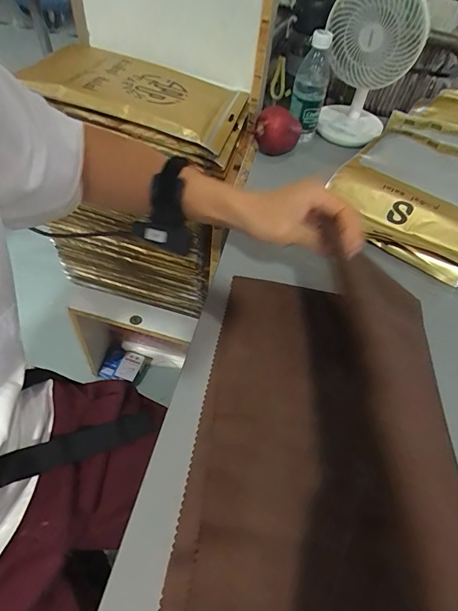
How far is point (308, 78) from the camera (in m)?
0.671
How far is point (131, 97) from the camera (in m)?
0.629
